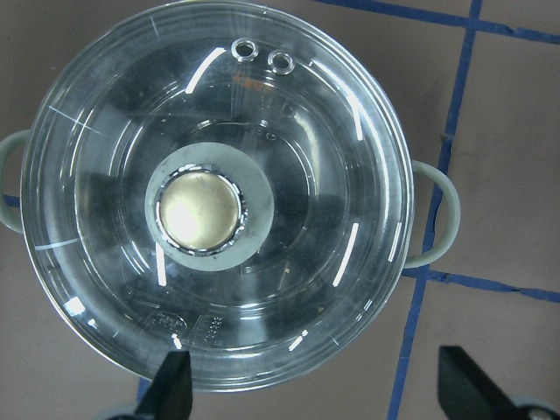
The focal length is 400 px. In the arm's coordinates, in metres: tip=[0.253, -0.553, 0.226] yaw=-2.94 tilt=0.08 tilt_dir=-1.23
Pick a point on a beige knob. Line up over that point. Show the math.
Beige knob: pixel (199, 205)
Spot straight below the gripper: (300, 281)
Error right in the image ≈ -0.051 m
Error up in the image ≈ 0.061 m
Image right, in the arm's axes = (cos(yaw), sin(yaw)) = (cos(-2.94), sin(-2.94)) = (-0.980, -0.200)
Image up, in the arm's axes = (-sin(yaw), cos(yaw)) = (0.200, -0.980)
Move = error right × image right + error up × image up = -0.051 × (-0.980, -0.200) + 0.061 × (0.200, -0.980) = (0.062, -0.050) m
Goal = tip + move = (0.253, -0.553) + (0.062, -0.050) = (0.315, -0.603) m
Distance to move = √(0.062² + (-0.050)²) = 0.080 m
Lined up to begin with (within 0.02 m)? 0.080 ≥ 0.02, so no
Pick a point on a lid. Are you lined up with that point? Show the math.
Lid: pixel (216, 185)
Spot straight below the gripper: (300, 281)
Error right in the image ≈ -0.043 m
Error up in the image ≈ 0.071 m
Image right, in the arm's axes = (cos(yaw), sin(yaw)) = (cos(-2.94), sin(-2.94)) = (-0.980, -0.200)
Image up, in the arm's axes = (-sin(yaw), cos(yaw)) = (0.200, -0.980)
Move = error right × image right + error up × image up = -0.043 × (-0.980, -0.200) + 0.071 × (0.200, -0.980) = (0.056, -0.061) m
Goal = tip + move = (0.253, -0.553) + (0.056, -0.061) = (0.309, -0.614) m
Distance to move = √(0.056² + (-0.061)²) = 0.083 m
Lined up (within 0.02 m)? 0.083 ≥ 0.02, so no
